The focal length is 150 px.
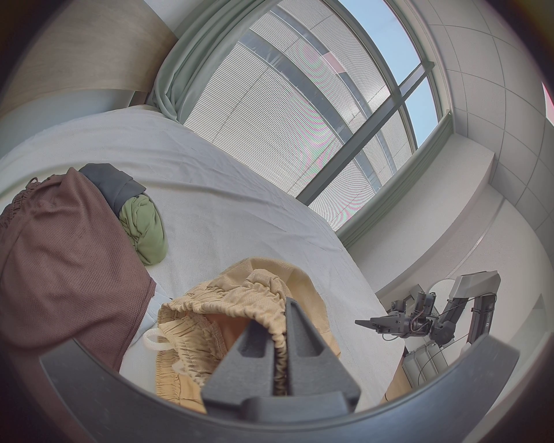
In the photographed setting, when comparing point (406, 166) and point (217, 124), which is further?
point (406, 166)

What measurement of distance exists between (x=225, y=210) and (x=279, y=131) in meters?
0.965

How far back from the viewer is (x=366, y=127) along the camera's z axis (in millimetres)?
1206

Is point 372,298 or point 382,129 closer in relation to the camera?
point 372,298

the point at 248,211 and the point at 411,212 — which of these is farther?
the point at 411,212

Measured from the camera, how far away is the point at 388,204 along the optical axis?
172.7 centimetres

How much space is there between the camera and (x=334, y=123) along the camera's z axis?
1.163m

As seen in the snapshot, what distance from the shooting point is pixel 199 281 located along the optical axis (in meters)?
0.250

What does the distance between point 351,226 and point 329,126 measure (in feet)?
4.027

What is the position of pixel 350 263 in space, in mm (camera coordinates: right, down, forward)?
(578, 324, 1071)

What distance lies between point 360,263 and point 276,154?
5.877 ft

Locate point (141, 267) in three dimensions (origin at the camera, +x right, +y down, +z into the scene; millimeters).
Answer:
(-203, 69, 173)

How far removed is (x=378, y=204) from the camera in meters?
1.688

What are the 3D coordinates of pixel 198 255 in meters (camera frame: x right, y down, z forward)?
(-0.163, 0.072, 0.289)

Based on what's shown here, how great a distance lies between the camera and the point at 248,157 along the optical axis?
1.183 metres

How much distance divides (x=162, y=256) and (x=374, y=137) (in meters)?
1.853

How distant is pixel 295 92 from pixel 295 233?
1.069m

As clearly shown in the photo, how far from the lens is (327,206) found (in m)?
1.671

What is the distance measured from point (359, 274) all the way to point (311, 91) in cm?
151.2

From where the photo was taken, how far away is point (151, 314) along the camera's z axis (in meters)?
0.145

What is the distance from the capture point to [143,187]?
0.255m

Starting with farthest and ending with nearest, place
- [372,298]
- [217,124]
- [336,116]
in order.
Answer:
[336,116], [217,124], [372,298]

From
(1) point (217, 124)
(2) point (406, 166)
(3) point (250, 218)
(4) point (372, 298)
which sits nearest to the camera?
(3) point (250, 218)
